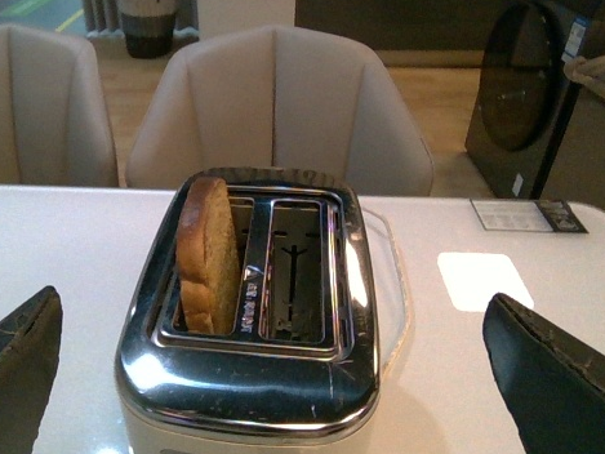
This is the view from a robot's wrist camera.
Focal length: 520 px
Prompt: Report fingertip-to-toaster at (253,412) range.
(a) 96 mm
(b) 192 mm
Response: b

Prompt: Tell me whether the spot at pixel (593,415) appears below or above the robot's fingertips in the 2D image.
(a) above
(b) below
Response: b

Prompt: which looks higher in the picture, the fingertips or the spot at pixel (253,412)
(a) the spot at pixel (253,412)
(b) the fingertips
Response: b

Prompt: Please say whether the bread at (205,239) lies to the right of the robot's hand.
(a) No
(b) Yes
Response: a

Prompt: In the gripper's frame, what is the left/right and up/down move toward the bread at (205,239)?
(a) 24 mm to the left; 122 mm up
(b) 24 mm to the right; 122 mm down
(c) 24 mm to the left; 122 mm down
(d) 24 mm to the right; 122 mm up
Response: c

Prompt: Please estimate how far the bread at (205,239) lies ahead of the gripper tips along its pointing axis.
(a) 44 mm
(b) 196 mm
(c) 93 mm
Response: b

